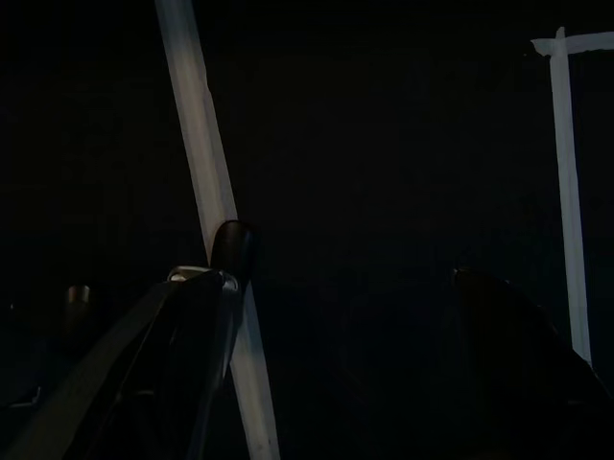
Query: From this vantage point, how far off is point (94, 127)? Tell me briefly.
Result: The camera is separated from point (94, 127) by 64.1 cm.
Query: What's the distance between point (79, 295) and point (337, 239)? Tell me briefly.
Result: distance from point (79, 295) to point (337, 239) is roughly 44.9 cm
Query: camera to point (337, 239) distance pls
Tell me briefly.
Result: From the viewpoint of this photo, point (337, 239) is 69.7 cm away.
Query: Find the real distance, not the image one, between point (304, 168) and point (339, 399). Tell me briefly.
Result: A straight line from point (304, 168) to point (339, 399) would be 43.7 cm long.
Query: Depth reading at point (339, 399)? Tell me briefly.
Result: The estimated depth of point (339, 399) from the camera is 73.0 cm.
Query: How far does the camera sit from point (304, 168)? Tell me briefly.
Result: Relative to the camera, point (304, 168) sits at a depth of 67.8 cm.
Query: Depth to point (79, 295), please. Tell me briefly.
Result: In camera coordinates, point (79, 295) has a depth of 64.4 cm.
